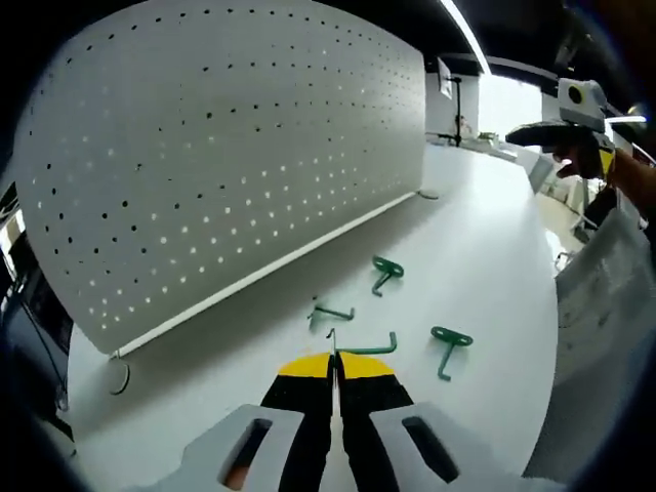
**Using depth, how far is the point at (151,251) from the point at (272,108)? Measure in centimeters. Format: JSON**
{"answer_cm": 19.8}

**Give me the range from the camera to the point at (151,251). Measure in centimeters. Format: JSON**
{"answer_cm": 16.4}

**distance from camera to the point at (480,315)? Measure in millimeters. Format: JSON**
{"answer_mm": 197}

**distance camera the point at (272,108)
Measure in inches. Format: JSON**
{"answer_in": 7.7}

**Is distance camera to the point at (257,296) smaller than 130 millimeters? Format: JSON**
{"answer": false}

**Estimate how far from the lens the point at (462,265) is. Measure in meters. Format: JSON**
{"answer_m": 0.270}

